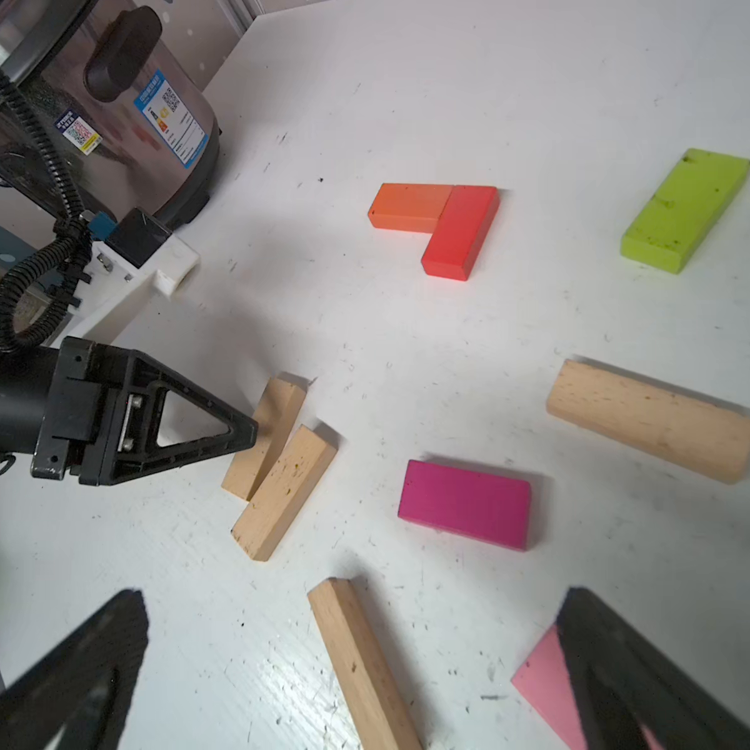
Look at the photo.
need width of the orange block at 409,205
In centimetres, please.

3.3

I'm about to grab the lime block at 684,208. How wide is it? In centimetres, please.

3.2

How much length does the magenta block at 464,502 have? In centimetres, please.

6.2

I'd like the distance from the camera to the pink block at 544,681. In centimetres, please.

16.4

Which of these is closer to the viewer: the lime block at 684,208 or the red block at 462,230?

lime block

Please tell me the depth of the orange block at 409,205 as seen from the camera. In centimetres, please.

30.1

